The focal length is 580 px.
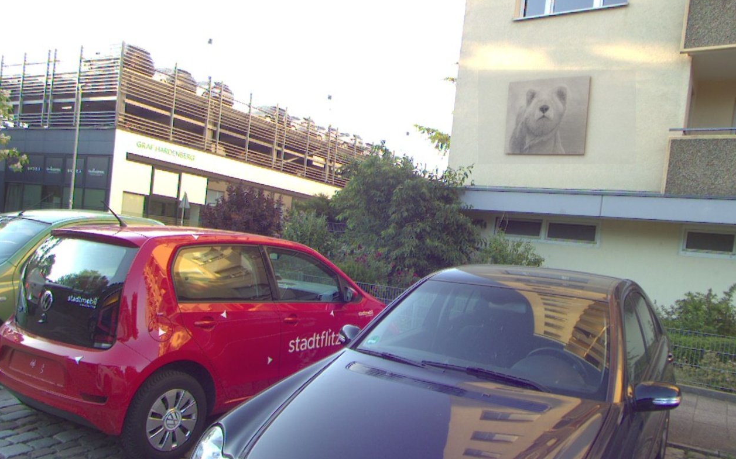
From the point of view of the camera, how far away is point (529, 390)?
4500 mm

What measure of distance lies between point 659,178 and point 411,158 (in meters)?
4.95

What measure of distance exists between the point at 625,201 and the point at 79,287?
9.98 meters

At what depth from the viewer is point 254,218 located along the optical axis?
547 inches

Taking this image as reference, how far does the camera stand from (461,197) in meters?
13.1

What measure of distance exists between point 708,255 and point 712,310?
2.46 m

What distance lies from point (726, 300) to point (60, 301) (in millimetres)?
11045

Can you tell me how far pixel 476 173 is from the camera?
1365 centimetres

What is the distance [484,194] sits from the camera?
41.8 ft

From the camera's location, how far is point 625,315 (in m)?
3.15

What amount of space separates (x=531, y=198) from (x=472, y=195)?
138 cm

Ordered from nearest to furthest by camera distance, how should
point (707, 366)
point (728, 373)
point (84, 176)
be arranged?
point (728, 373) → point (707, 366) → point (84, 176)

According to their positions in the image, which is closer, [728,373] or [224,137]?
[728,373]

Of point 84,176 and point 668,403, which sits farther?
point 84,176

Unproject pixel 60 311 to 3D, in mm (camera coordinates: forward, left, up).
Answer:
(3752, 1984, -517)

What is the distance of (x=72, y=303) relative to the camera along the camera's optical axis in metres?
3.67

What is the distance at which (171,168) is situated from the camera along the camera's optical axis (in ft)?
102

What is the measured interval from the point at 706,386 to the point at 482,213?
7.08 meters

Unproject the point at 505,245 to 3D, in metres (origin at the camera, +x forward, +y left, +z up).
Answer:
(10.94, -2.61, -0.30)

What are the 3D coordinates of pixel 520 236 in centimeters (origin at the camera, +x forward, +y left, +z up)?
(1302, -346, -16)

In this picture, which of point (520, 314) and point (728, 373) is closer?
point (520, 314)

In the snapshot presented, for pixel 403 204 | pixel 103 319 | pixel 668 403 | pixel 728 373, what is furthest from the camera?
pixel 403 204

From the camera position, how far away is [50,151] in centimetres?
3093
